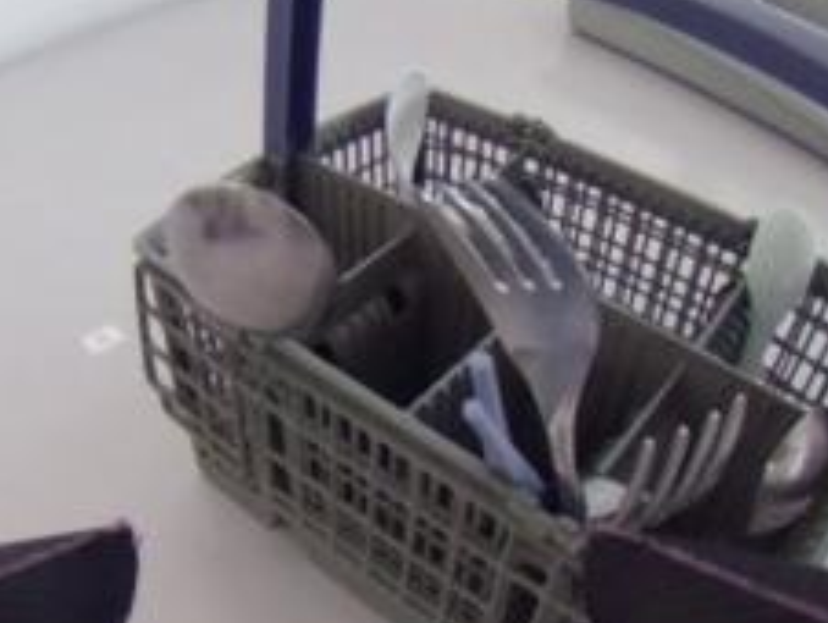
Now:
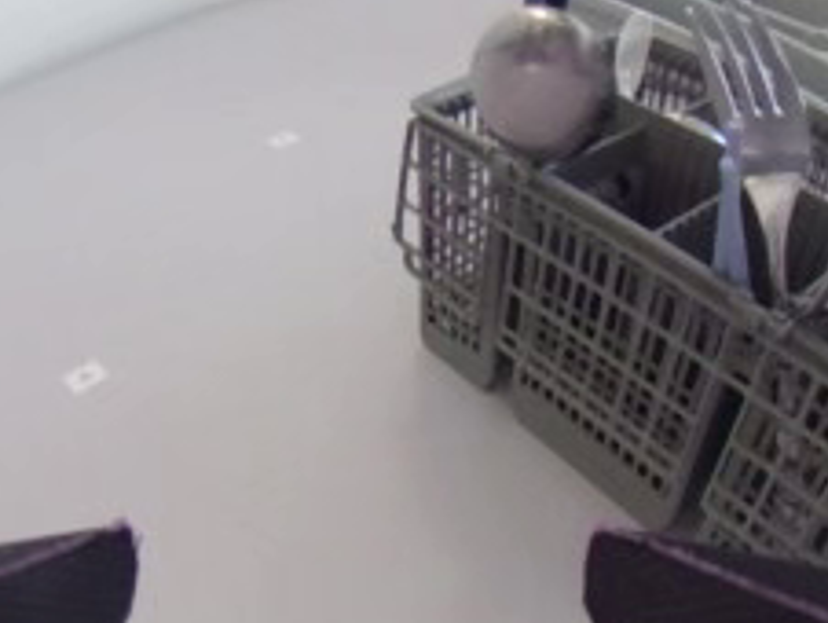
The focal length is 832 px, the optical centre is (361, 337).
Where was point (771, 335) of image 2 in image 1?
moved
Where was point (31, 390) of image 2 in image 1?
[50, 352]
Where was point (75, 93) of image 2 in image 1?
[100, 65]
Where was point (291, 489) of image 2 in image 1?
hidden
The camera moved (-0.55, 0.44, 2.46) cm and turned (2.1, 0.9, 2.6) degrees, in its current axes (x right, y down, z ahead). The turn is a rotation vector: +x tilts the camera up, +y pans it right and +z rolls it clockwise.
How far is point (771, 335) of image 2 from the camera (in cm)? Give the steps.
Same point in image 1: it moved, so can't triangulate
Depth ≈ 22.9 cm
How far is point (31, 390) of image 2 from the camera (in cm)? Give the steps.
Same point in image 1: (50, 352)
Lens distortion: too large to triangulate
Depth ≈ 36.8 cm
